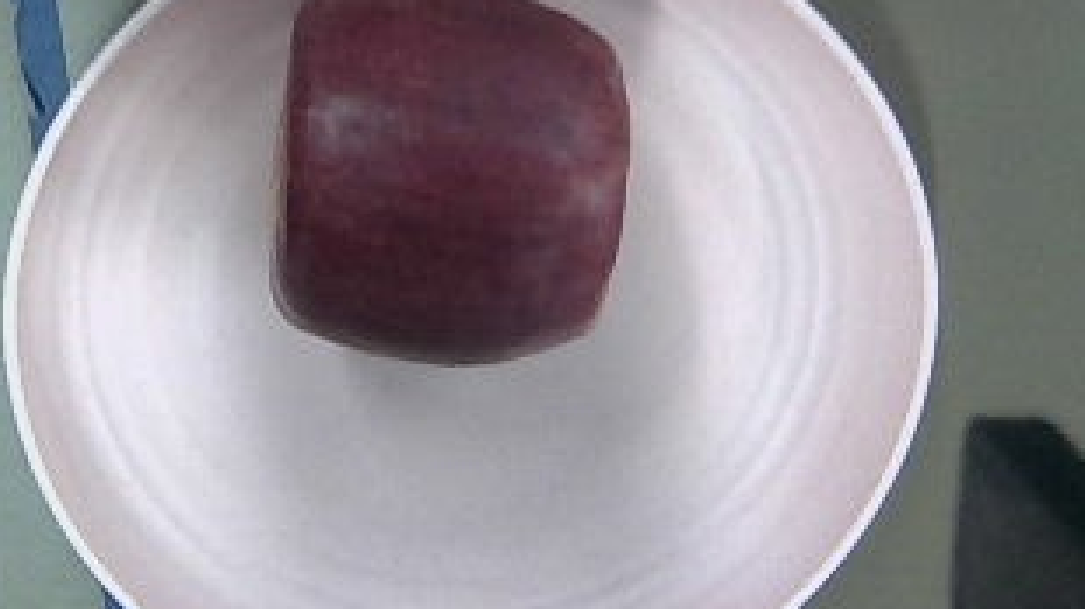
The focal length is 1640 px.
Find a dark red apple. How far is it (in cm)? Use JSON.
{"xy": [449, 218], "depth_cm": 28.9}
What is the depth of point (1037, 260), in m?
0.373
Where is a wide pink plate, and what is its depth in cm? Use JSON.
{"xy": [530, 547], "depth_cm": 38.3}
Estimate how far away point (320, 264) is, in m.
0.294
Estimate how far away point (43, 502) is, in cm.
38.6
